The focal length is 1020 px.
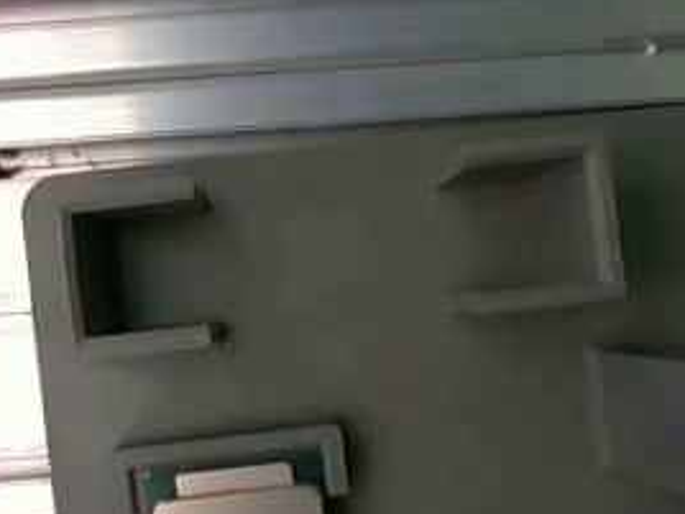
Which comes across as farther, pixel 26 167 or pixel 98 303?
pixel 26 167

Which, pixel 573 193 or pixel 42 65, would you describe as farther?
pixel 42 65

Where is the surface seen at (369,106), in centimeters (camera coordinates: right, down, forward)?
(0.7, -4.0, 27.3)

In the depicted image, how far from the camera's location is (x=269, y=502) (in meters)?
0.246

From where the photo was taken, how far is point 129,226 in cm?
26.2

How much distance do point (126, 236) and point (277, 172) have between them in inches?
1.68

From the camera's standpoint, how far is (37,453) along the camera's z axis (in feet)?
0.865

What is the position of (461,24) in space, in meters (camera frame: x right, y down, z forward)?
(0.032, -0.062, 0.276)

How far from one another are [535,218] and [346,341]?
59 millimetres

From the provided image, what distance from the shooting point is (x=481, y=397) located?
0.266 meters

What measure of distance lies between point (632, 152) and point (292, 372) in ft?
0.351

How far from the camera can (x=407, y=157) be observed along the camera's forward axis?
267 millimetres

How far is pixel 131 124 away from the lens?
0.268m

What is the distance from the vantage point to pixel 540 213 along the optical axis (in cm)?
26.8

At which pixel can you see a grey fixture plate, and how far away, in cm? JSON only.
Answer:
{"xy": [504, 466], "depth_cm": 26.6}

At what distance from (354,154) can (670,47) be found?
0.302 feet

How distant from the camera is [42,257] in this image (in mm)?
261
